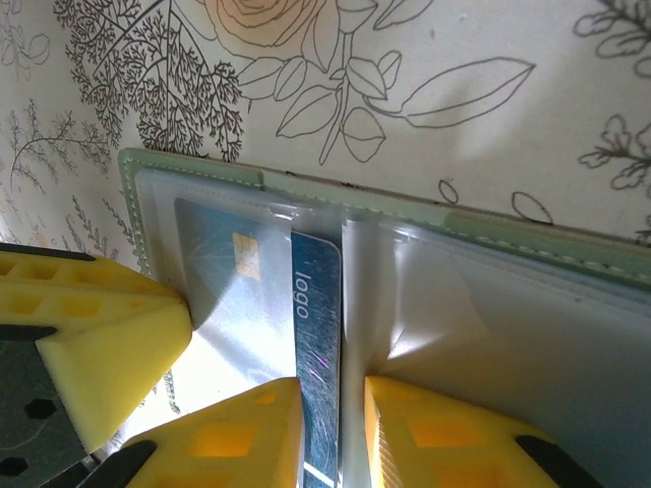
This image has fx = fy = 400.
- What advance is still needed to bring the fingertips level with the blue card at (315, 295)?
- 0.006 m
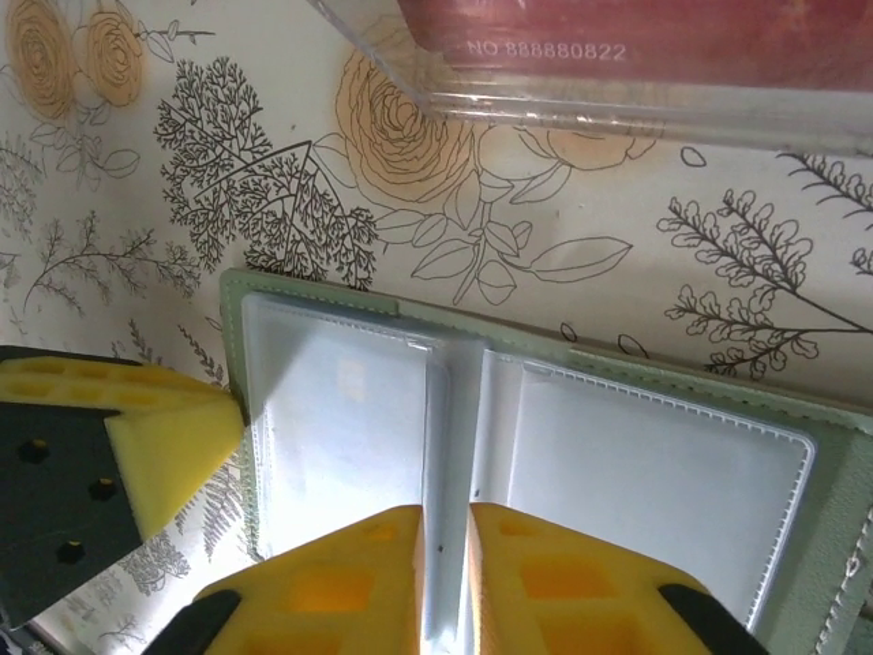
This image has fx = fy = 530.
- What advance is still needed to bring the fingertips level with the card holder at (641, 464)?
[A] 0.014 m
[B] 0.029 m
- A
